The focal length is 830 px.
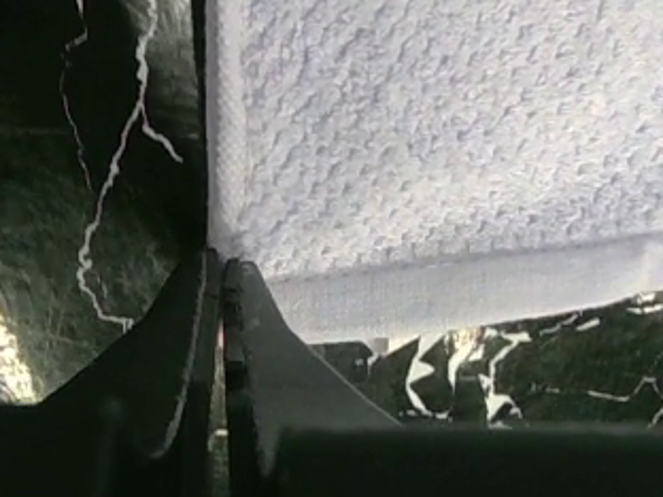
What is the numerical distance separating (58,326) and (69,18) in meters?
0.06

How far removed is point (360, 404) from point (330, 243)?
0.244ft

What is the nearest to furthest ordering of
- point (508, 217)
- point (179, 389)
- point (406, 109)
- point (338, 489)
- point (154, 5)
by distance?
1. point (338, 489)
2. point (179, 389)
3. point (154, 5)
4. point (406, 109)
5. point (508, 217)

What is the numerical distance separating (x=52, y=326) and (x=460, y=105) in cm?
8.5

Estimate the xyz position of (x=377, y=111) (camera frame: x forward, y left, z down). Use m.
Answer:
(0.142, -0.008, -0.024)

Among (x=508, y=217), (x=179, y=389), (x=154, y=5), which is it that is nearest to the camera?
(x=179, y=389)

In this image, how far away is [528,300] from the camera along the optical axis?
0.18 metres

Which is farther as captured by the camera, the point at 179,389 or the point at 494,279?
the point at 494,279

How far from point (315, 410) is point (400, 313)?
0.09 m

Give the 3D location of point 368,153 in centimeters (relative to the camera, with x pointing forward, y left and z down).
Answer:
(14.7, -0.6, -1.7)

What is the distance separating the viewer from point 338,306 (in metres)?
0.17

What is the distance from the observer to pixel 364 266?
16.3 cm

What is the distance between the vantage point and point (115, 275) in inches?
5.94

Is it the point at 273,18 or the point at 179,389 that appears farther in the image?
the point at 273,18

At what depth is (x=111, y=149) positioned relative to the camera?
0.437ft

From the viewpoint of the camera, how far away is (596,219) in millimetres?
179

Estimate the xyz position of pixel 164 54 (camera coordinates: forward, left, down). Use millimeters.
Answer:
(125, 26, -30)

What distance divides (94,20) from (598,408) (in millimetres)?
185

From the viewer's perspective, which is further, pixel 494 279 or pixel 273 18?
pixel 494 279

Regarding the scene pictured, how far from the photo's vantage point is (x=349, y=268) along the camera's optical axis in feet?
0.53

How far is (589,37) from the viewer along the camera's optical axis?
0.15m

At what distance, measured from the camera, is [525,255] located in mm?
178
